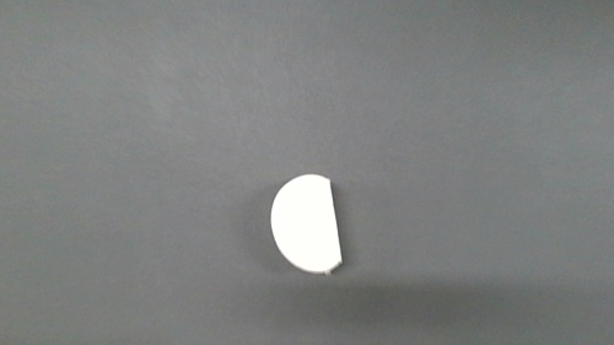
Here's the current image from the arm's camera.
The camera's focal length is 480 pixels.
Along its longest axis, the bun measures 65 millimeters.
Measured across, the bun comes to 47 millimeters.
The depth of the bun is 317 millimeters.
